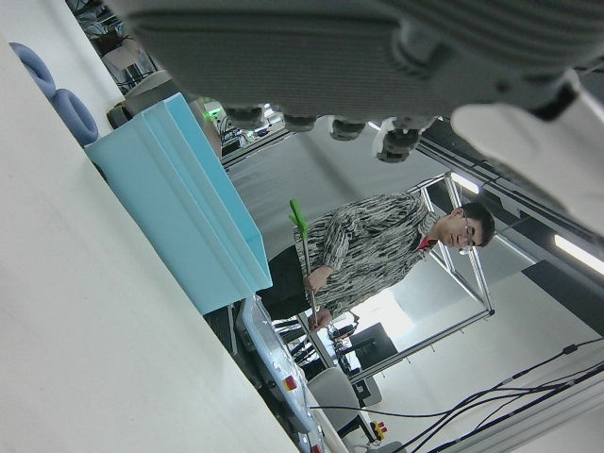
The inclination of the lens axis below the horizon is 2 degrees.
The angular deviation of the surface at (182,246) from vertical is 0 degrees.
